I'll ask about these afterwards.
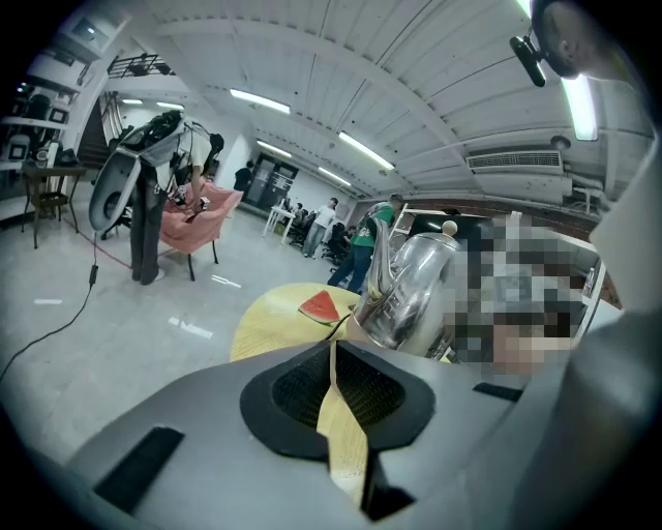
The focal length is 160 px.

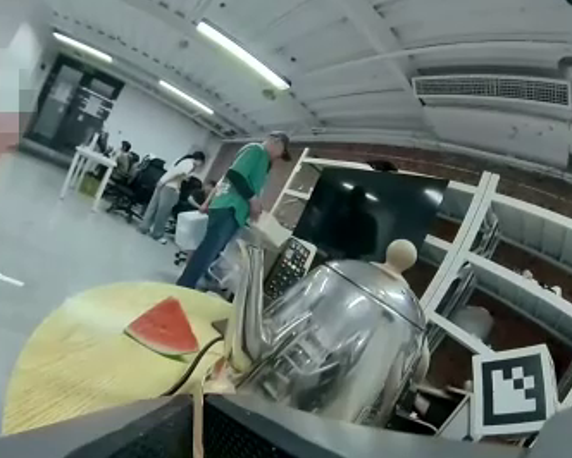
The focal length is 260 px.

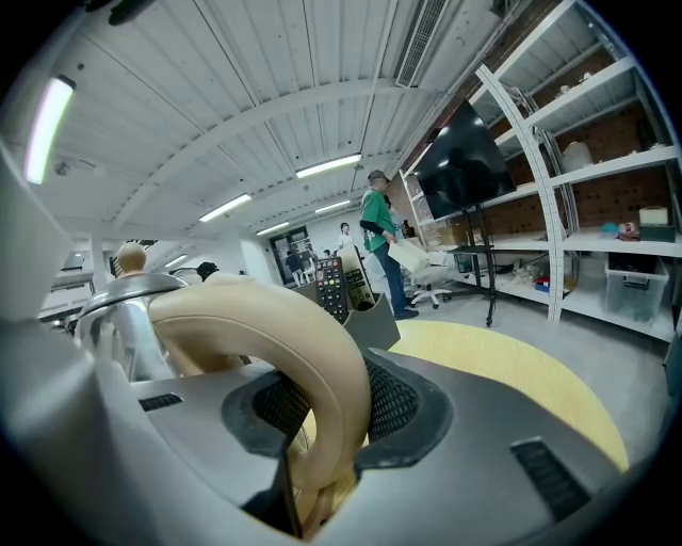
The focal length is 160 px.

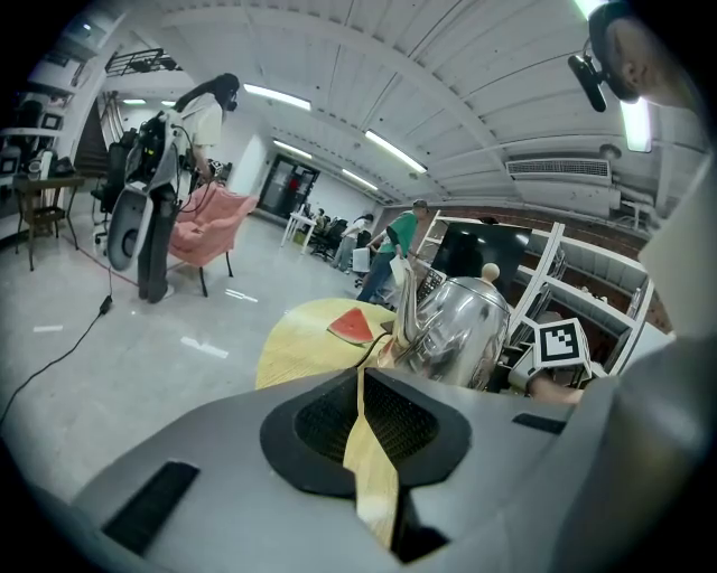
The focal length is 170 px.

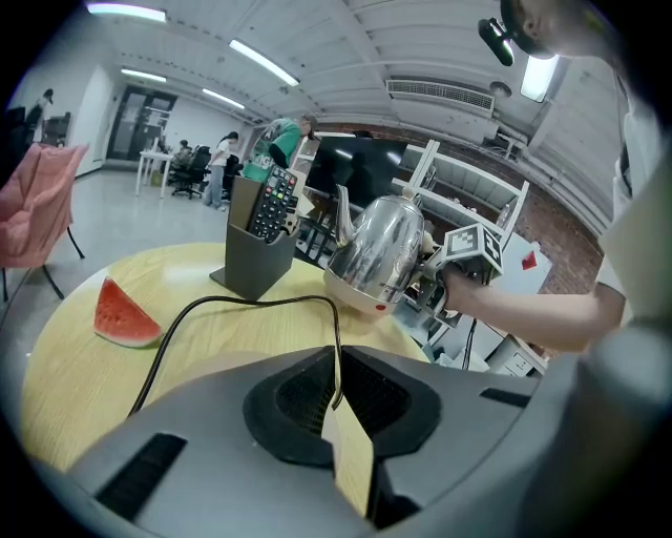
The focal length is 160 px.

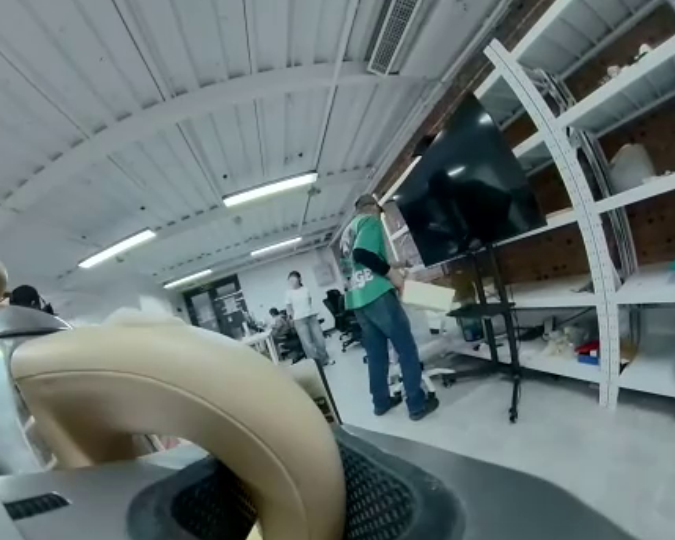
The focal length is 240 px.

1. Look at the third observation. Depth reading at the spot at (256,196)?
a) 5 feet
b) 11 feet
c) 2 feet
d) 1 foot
b) 11 feet
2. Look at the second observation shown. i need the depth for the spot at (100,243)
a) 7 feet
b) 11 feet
a) 7 feet
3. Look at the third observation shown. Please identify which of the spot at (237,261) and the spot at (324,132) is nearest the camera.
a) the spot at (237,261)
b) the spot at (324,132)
b) the spot at (324,132)
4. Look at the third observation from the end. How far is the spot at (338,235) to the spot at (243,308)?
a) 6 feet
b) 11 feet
b) 11 feet
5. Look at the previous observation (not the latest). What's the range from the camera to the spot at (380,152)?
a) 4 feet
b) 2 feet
a) 4 feet
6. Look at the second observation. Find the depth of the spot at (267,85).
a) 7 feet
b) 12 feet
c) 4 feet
b) 12 feet
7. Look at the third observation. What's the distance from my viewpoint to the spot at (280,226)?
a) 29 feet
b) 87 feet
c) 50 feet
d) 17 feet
d) 17 feet
